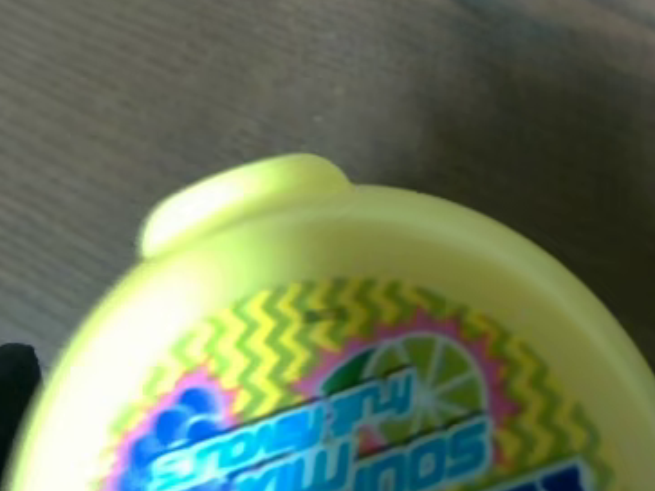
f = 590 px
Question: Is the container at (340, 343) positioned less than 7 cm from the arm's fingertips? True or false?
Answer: true

